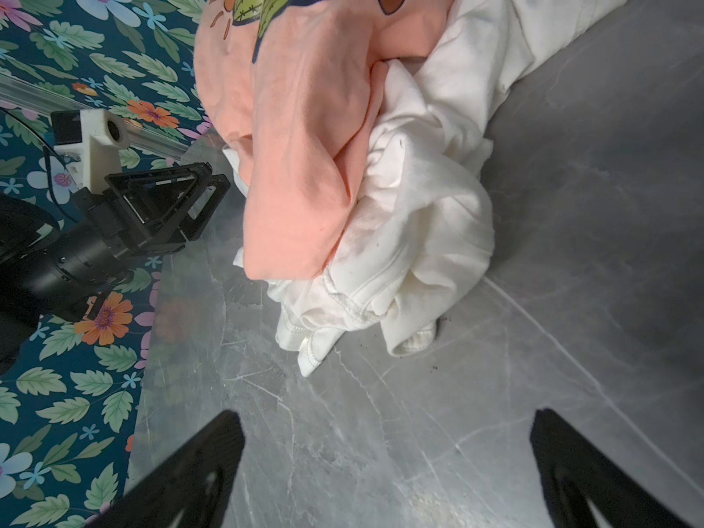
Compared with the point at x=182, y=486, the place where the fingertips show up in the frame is higher.
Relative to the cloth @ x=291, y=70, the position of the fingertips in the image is lower.
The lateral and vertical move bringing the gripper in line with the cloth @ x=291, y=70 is 4cm left and 10cm up.
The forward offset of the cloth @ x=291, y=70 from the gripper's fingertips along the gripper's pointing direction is 10cm.
